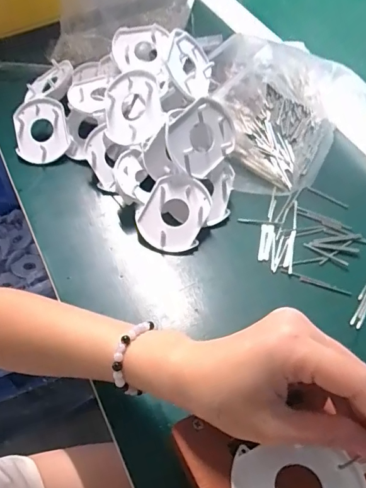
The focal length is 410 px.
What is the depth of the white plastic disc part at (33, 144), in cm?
45.5
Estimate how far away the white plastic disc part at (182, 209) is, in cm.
38.6
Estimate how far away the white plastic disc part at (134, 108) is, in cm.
40.8
